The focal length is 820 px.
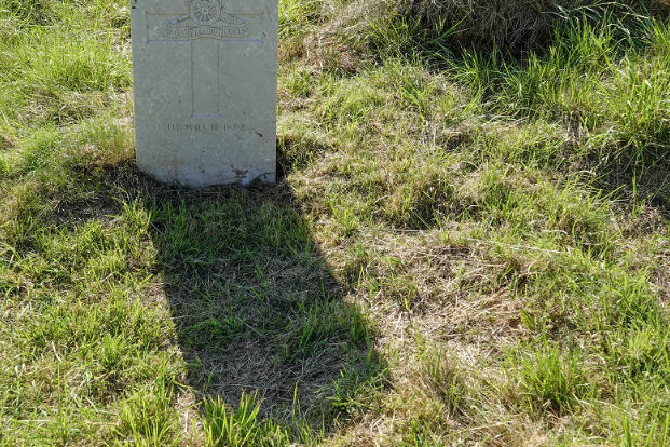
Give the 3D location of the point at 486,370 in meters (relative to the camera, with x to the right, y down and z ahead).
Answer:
(0.49, 0.48, 2.79)

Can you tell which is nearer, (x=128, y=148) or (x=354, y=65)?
(x=128, y=148)

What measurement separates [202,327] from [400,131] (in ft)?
4.82

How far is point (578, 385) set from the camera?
8.84ft

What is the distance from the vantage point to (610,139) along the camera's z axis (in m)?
3.68

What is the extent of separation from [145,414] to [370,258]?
113 cm

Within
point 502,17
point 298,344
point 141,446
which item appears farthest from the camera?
point 502,17

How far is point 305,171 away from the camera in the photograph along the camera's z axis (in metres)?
3.73

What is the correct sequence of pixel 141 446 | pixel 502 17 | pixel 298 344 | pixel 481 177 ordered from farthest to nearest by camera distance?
pixel 502 17 > pixel 481 177 > pixel 298 344 > pixel 141 446

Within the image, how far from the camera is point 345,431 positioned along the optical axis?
261 centimetres

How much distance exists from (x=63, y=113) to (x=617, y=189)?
8.64 feet

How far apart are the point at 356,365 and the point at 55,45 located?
108 inches

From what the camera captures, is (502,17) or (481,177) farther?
(502,17)

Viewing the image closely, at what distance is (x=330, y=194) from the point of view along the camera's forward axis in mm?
3584

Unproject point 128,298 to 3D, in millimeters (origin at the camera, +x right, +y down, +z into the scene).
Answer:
(-780, 285, 3054)

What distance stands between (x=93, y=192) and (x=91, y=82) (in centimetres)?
98

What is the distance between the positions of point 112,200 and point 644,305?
2.14 meters

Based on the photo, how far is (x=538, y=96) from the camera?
3957 mm

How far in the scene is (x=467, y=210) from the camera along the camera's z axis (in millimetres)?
3505

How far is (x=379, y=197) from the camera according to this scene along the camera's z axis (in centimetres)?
358

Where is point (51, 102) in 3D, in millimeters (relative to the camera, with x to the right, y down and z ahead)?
(-1469, -627, 4089)

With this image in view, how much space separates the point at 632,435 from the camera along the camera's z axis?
2.47 metres

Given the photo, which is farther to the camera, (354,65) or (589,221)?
(354,65)
